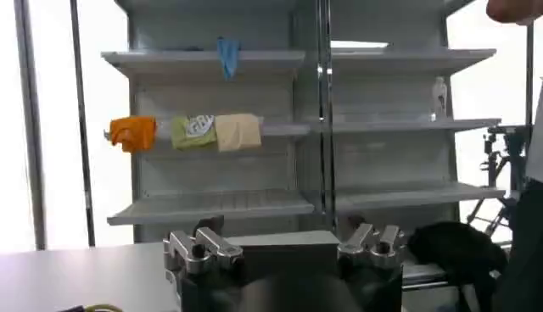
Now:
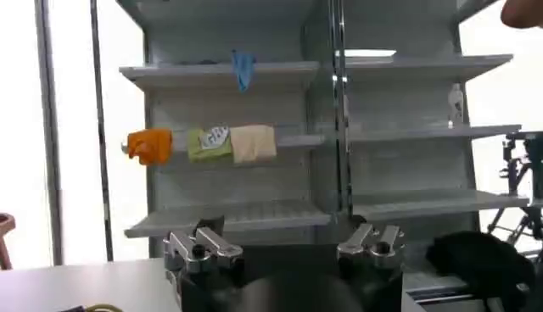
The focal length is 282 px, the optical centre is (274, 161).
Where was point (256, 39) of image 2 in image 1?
[244, 26]
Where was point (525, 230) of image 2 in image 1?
[502, 221]
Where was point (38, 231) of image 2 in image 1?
[19, 219]
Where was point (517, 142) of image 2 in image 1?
[497, 135]
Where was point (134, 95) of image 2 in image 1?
[118, 81]
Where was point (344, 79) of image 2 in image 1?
[329, 71]
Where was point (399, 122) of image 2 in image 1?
[384, 114]
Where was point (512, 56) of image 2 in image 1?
[495, 51]
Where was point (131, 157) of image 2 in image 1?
[113, 144]
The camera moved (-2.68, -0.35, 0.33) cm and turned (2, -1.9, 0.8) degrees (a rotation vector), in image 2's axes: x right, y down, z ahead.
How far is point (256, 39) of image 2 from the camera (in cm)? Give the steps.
Match in image 1: (244, 26)
Lens distortion: small
With the camera's turn undone = (244, 26) rotated by (-2, 1.9, -0.8) degrees = (252, 39)
Parallax in x = 252 − 256 = -4 px, too small to triangulate
Estimated depth ≈ 163.8 cm
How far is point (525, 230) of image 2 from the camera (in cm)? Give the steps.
Match in image 1: (502, 221)
Lens distortion: small
With the camera's turn undone = (502, 221) rotated by (-2, 1.9, -0.8) degrees = (521, 230)
Parallax in x = 521 − 525 = -4 px, too small to triangulate
Estimated depth ≈ 162.0 cm
